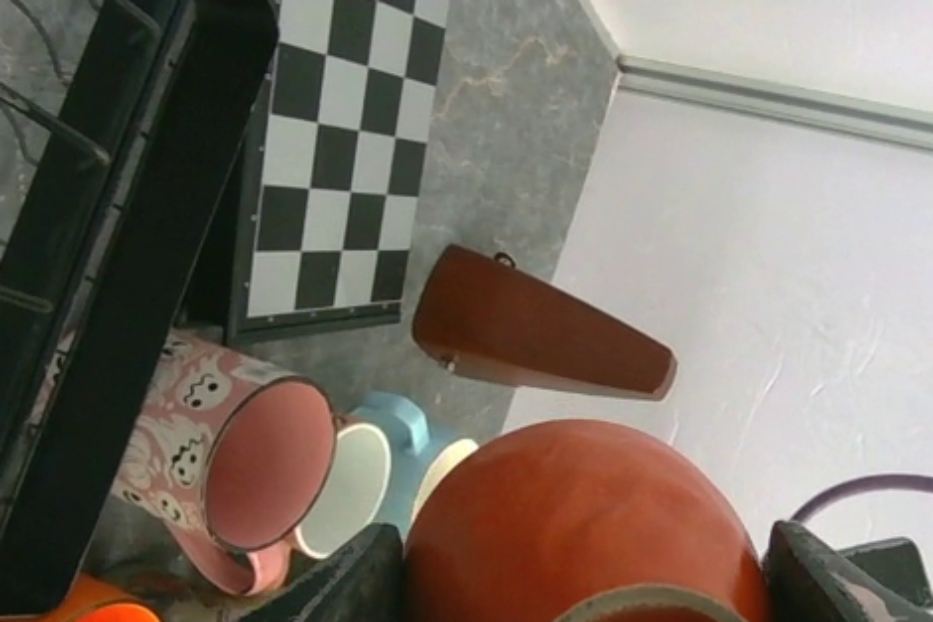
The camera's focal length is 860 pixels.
- Would the NumPy slice img[:, img.shape[1] // 2:] include the pink cup at 229,446? Answer in JSON.
- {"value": "no"}
- In a left-to-right scan of the image, is the pink cup at 229,446 met after or before the midpoint? Answer in JSON.
- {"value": "before"}
- To get the dish rack at 6,88 more centred, should the arm rotate the camera a bit left? Answer in JSON.
- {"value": "yes"}
